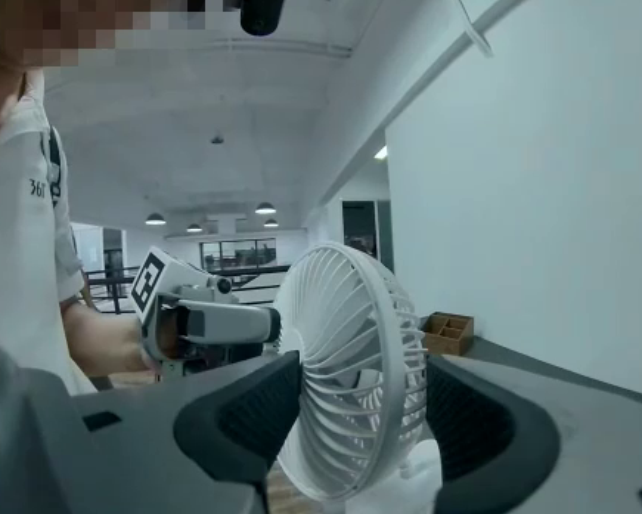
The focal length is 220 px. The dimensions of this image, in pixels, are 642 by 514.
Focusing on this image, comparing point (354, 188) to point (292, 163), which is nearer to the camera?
point (354, 188)

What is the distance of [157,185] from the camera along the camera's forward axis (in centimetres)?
528.5

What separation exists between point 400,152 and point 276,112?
10.073 feet

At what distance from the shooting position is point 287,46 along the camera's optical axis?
1.868m

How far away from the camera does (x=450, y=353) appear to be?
74.2 centimetres

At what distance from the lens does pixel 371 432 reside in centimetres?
7.7

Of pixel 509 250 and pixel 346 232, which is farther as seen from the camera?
pixel 346 232

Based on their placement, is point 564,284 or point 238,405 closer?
point 238,405

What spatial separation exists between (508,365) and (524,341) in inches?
5.07

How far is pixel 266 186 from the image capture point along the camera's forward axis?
6.199 metres

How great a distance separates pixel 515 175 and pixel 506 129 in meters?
0.187

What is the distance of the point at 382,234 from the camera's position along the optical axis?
15.753 feet

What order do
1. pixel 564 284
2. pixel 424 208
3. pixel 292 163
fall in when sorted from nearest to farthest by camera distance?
pixel 564 284
pixel 424 208
pixel 292 163

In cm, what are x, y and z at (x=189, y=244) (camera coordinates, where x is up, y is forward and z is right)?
(30.3, 569.6, -352.4)

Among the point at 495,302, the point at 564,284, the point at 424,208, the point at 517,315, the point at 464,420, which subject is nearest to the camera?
the point at 464,420

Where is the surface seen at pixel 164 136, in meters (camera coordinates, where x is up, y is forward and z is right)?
(2.207, 3.591, -3.059)

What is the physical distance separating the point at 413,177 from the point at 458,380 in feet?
4.638

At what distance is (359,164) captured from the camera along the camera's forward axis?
2.439 meters

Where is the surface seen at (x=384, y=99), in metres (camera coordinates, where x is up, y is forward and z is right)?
(1.182, 1.397, 0.441)

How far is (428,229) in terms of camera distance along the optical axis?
3.843ft

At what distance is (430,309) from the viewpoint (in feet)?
3.992

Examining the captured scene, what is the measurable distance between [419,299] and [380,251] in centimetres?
363.3

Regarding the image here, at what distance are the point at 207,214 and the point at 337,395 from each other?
6510 mm
